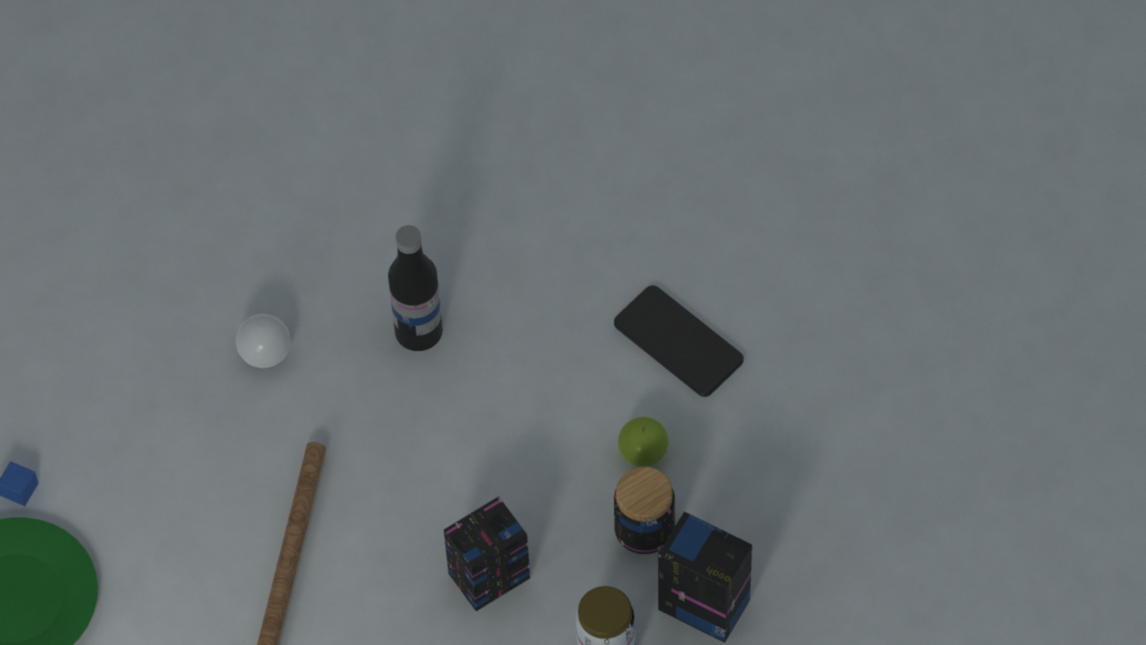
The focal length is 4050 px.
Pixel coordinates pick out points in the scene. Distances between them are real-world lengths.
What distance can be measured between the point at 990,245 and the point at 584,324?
1.710ft

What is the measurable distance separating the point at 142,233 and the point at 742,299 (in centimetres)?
76.4

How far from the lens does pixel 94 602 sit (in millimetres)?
4846

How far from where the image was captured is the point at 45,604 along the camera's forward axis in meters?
4.858

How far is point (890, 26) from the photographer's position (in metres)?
5.243

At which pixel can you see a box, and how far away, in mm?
(487, 553), 4749 mm

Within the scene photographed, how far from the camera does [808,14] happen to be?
5.255 metres

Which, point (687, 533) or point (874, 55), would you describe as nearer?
point (687, 533)

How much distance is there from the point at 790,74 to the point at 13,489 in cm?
113.4

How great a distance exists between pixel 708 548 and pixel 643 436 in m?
0.232

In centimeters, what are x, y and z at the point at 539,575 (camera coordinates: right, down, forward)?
(-4.1, 30.5, 486.7)

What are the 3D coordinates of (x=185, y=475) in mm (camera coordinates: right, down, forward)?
(-474, 187, 4944)

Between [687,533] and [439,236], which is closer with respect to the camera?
[687,533]

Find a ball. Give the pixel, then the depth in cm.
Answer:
[263, 340], 496.2 cm

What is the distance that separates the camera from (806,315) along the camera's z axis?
503.5cm

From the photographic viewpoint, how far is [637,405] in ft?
16.333

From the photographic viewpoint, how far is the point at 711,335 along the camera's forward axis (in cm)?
501.5

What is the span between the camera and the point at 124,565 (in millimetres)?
4886
